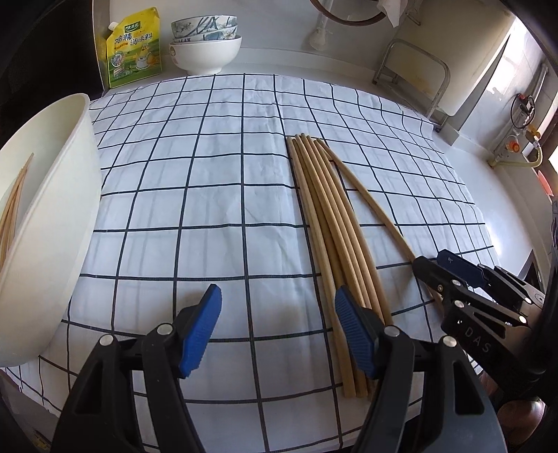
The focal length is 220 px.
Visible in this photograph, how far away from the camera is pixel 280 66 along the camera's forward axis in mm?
374

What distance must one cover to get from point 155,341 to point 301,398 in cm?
9.1

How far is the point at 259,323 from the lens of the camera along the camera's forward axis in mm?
121

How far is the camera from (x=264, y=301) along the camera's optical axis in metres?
0.13

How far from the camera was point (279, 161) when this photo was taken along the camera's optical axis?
19.1 centimetres

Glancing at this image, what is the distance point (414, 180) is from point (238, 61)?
433 mm

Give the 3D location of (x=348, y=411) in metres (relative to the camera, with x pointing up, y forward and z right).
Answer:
(-0.114, 0.097, 0.045)

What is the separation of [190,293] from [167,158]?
13.4cm

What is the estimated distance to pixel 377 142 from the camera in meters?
0.25

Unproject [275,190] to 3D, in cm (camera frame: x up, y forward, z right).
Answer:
(3.5, 17.3, -0.3)

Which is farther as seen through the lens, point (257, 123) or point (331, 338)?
point (257, 123)

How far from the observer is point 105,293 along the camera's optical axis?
0.11m

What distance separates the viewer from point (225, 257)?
139 millimetres

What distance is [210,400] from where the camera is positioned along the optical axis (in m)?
0.09

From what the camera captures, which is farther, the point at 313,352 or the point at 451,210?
the point at 451,210

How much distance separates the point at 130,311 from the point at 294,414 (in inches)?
4.79

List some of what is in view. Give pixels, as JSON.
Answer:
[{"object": "white tub", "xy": [59, 244]}]

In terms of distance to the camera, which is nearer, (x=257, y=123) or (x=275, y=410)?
(x=275, y=410)
